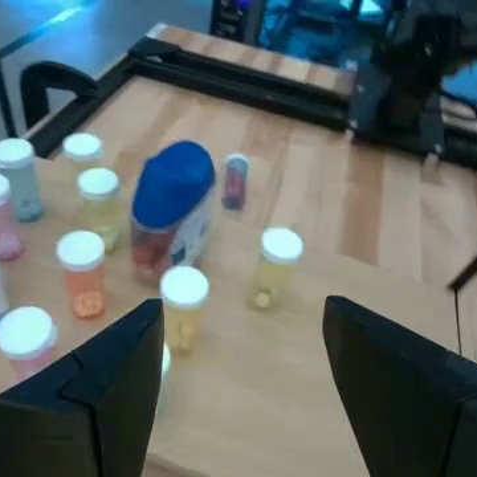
Prompt: Which direction, right or left, would a camera pan that heads away from the white cap at (24, 331)?
Response: right

Prompt: Which way does the pale yellow white-capped bottle at (281, 240) slide in the picture if it's pulled away from the white cap at (24, 331), right or left?
Response: right

